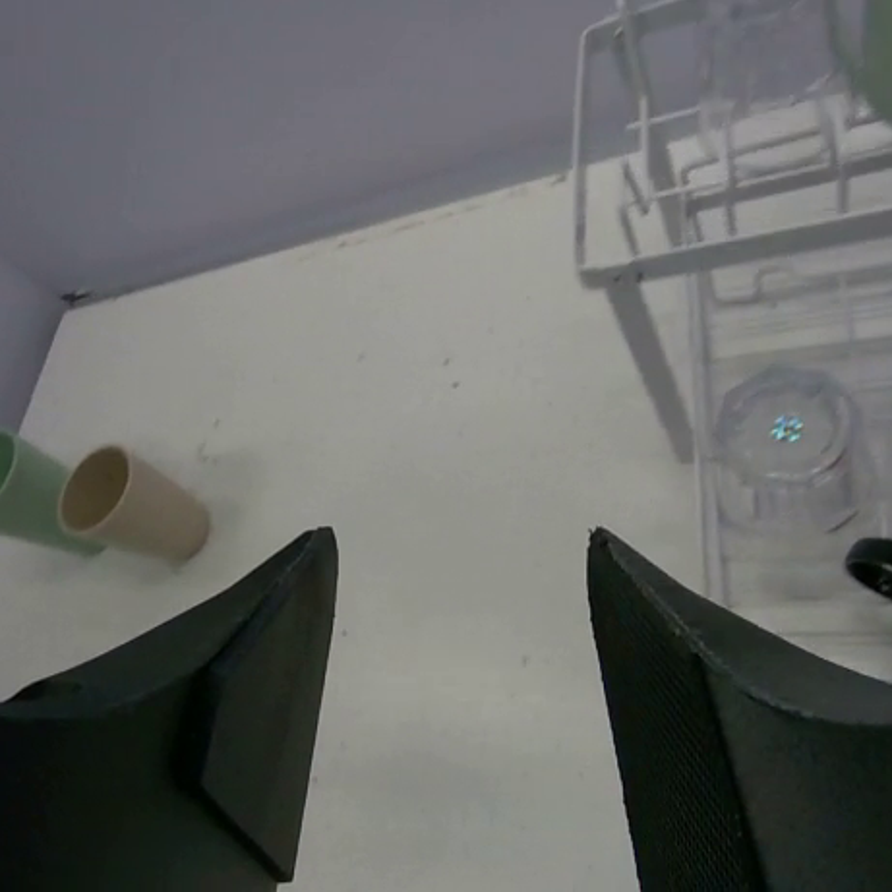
Turn this picture through a full turn: is the beige tumbler at (120,504) then on the left or right of it?
=> Left
If the robot grabbed at the view's centre and missed the beige tumbler at (120,504), which way should the next attempt move, right or left?
=> Left
